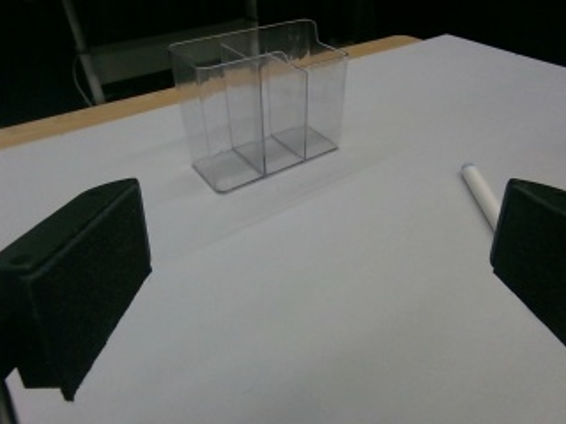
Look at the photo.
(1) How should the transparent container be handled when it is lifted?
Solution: It should be gripped gently by its walls, as the clear material appears thin and rigid.
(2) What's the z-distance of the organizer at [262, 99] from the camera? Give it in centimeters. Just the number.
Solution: 27.6
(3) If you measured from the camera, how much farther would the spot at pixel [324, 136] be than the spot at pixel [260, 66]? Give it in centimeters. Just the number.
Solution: 7.7
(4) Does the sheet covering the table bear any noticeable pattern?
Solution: No, the sheet appears plain white, without any printed pattern.
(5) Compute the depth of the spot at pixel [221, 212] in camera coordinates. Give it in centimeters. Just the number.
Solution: 29.8
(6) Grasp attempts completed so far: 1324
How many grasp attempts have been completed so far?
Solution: 1324 grasp attempts
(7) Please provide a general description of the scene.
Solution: The view shows a table covered with a plain white surface, on which a clear, compartmented container stands. A slender white object resembling a pen or marker lies to the right, partly hidden by a dark gripper finger. The background beyond the table is dark.
